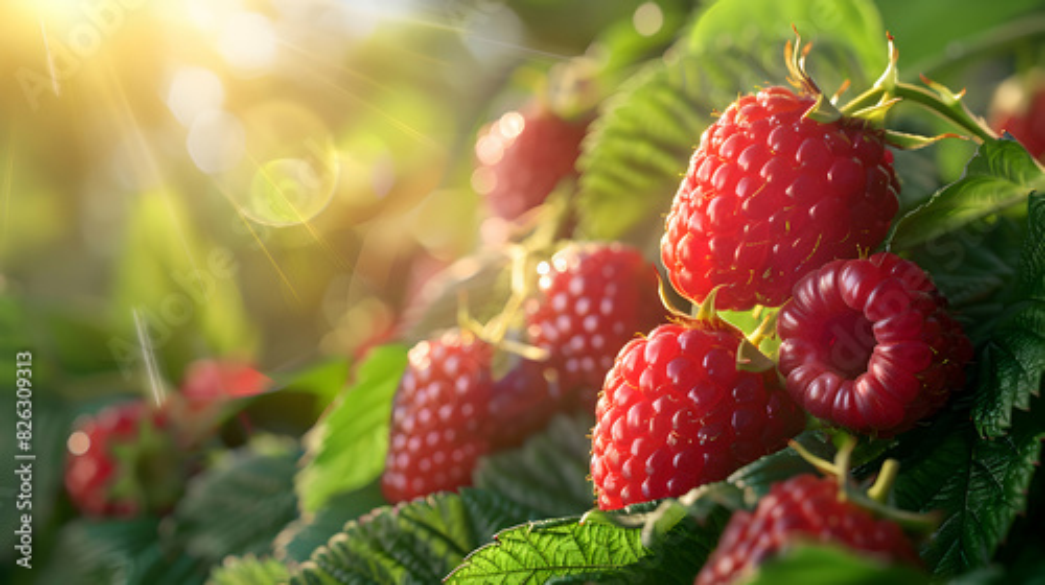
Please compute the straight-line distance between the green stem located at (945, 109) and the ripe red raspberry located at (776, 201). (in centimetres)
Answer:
1.7 centimetres
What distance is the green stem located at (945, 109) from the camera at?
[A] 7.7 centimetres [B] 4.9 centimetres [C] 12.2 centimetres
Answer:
[C]
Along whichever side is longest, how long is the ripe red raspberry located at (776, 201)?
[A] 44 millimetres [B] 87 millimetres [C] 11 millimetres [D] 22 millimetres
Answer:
[D]
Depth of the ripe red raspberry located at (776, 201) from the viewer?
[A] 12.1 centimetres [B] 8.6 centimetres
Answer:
[A]
